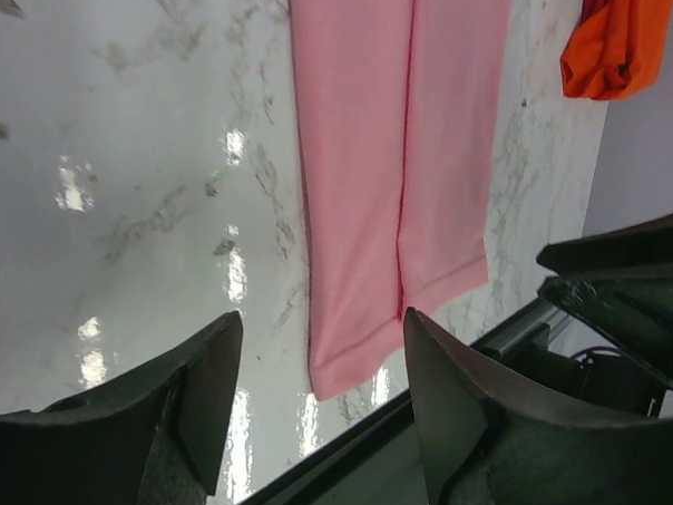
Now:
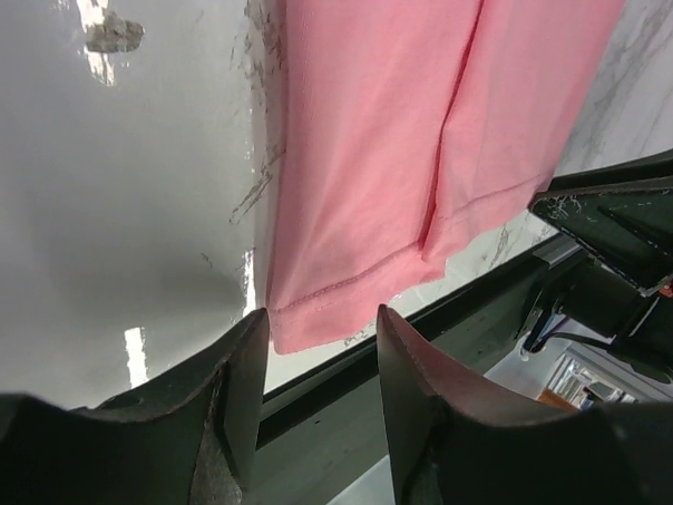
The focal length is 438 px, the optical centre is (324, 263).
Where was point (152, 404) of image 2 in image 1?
on the gripper
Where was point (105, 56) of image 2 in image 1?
[219, 256]
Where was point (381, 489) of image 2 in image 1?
out of view
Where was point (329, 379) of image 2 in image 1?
[339, 456]
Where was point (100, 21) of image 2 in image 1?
[218, 242]
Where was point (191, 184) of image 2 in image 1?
[252, 314]
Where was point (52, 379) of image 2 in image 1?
hidden
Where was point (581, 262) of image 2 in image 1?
[527, 347]
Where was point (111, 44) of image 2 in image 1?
[222, 250]
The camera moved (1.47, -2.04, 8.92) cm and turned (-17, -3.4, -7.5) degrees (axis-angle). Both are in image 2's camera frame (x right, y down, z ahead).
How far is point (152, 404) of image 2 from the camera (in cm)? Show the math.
Match in image 1: it moves with the camera, so can't triangulate
Depth ~ 7.1 cm
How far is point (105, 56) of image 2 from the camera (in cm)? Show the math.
Match in image 1: (219, 256)
Lens distortion: small
Without the rotation = (219, 256) rotated by (17, 3.4, 7.5) degrees = (252, 110)
Shift in x = 252 - 105 = 147 px
Pixels from centre = 252 - 324 = -72 px
Depth = (focal length * move right - pixels from centre * move ahead) / shift = (438 * 1.47 - (-72) * 8.92) / 147 = (643.86 - (-642.24)) / 147 = 1286.1 / 147 = 8.7 cm
